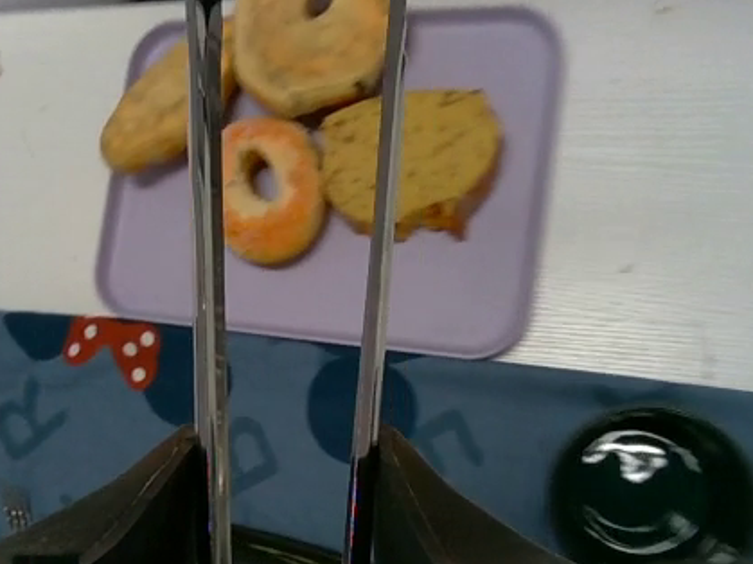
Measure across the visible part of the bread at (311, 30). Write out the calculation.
Physical size ≈ 9.3 cm
Edge pixels: (235, 27), (384, 34)
Apparent size = √((384 - 235)² + (34 - 27)²) = 149 px
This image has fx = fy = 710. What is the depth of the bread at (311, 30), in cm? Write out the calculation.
Distance = focal length · physical size / apparent size = 710 · 9.3 / 149 = 44.3 cm
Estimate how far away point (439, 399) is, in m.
0.426
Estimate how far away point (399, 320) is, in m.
0.439
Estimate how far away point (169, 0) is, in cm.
53.0
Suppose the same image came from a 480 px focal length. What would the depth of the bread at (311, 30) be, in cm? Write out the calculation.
Distance = focal length · physical size / apparent size = 480 · 9.3 / 149 = 30.0 cm
